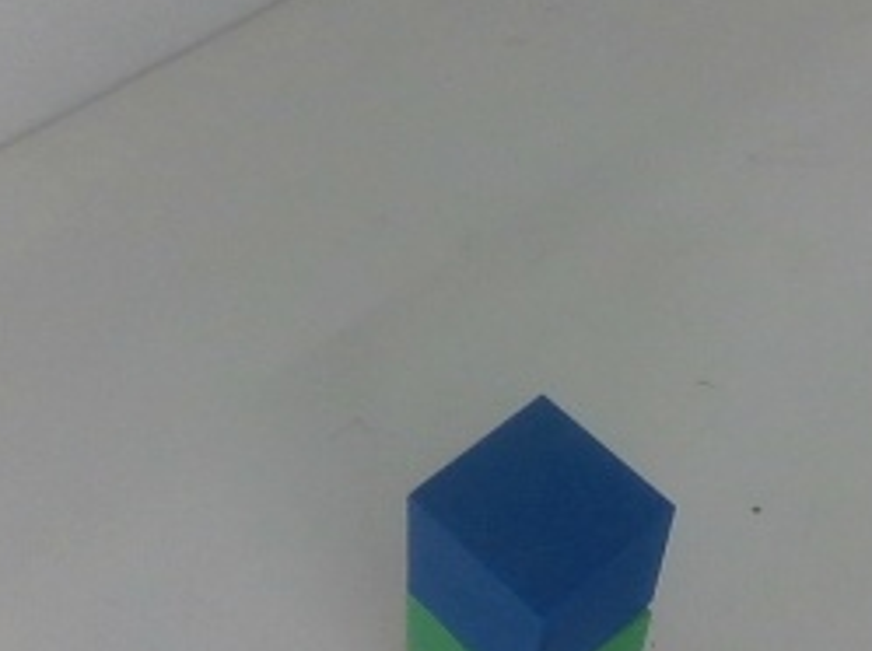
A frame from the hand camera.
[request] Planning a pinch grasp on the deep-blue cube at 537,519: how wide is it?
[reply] That'd be about 6.5 cm.
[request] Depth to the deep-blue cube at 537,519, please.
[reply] Its depth is about 38.7 cm.
